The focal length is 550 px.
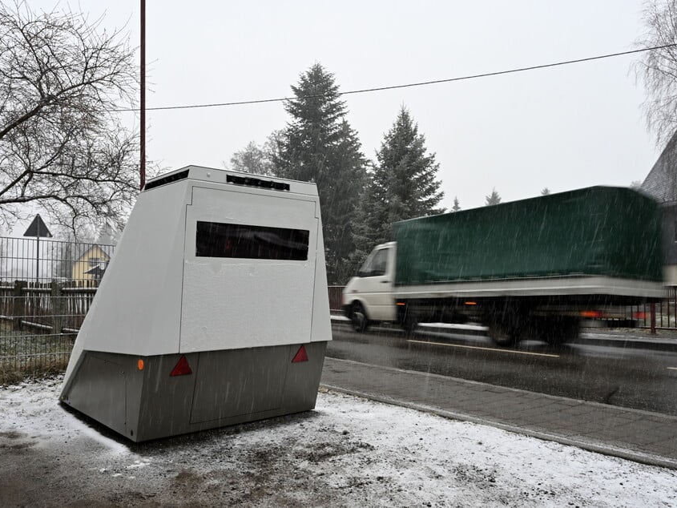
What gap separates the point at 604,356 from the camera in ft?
36.7

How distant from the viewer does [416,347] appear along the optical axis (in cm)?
1285

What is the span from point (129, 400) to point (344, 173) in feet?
115

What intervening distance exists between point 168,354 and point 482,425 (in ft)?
9.91

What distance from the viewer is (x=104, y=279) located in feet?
17.4

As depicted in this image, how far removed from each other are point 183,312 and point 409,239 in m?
10.8

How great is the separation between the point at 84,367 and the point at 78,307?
2923 mm

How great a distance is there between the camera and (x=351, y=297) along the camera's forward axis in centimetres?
1666

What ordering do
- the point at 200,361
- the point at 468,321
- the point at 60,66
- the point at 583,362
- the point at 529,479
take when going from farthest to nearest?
the point at 468,321 > the point at 583,362 > the point at 60,66 > the point at 200,361 > the point at 529,479

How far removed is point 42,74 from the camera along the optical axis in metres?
8.39

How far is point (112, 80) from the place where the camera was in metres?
9.17

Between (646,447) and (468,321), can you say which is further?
(468,321)

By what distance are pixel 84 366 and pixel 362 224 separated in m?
29.2

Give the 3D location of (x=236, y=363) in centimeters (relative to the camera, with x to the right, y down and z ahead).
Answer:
(-89, 95, 482)

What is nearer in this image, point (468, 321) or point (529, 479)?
point (529, 479)

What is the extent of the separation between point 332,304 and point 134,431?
20.8 meters

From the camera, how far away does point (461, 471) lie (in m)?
4.02

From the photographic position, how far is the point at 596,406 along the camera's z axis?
6493 millimetres

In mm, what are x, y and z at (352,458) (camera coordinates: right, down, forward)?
(106, 1588, 4289)

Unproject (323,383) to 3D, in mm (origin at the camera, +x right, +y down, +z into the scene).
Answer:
(-216, 1838, 7855)

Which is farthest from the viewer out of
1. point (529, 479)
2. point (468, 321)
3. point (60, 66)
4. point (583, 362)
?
point (468, 321)

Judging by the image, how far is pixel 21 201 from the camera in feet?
31.2

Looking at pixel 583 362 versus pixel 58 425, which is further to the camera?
pixel 583 362
